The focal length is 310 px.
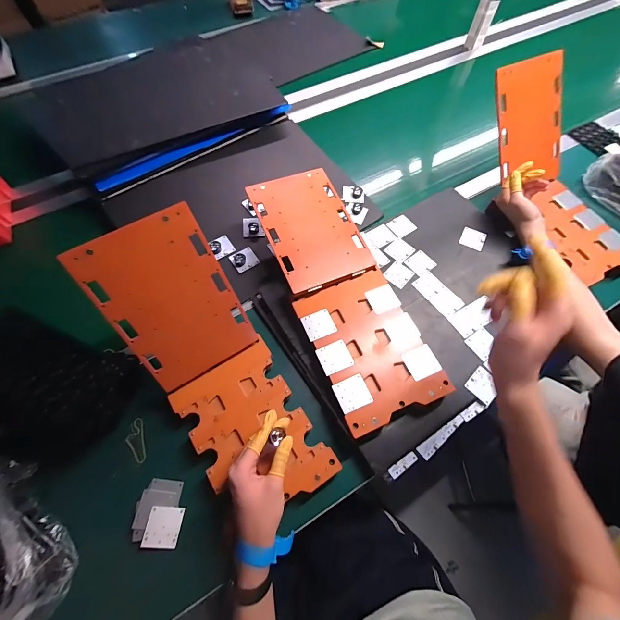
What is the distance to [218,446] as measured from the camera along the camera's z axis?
1.473ft

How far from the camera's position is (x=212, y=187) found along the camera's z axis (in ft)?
2.42

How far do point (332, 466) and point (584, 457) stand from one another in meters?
0.54

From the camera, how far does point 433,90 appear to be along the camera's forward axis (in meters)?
1.01

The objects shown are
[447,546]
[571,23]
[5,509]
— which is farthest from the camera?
[571,23]

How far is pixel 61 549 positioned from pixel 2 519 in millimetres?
79

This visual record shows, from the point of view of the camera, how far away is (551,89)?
0.59 metres

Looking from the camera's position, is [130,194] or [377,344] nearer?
[377,344]

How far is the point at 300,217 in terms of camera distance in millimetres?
556

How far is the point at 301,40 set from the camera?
3.035ft

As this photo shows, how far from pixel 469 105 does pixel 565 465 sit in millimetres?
1185

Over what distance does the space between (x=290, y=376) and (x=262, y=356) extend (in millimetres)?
59

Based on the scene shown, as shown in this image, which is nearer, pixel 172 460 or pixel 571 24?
pixel 172 460

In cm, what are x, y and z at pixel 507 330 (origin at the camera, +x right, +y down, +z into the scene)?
(20.3, 2.1, 31.6)

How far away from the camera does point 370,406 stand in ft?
1.47

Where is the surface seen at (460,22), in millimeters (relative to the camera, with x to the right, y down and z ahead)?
(611, -1170, 1255)

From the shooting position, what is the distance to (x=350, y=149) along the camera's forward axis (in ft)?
3.33

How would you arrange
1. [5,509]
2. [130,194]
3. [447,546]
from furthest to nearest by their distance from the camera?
[447,546] → [130,194] → [5,509]

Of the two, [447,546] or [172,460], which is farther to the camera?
[447,546]

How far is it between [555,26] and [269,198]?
4.281ft

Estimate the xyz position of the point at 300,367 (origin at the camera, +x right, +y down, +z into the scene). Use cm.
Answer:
(-1.6, 9.8, 52.2)

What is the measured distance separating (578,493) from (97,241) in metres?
0.61

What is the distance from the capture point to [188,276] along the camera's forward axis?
0.43 meters
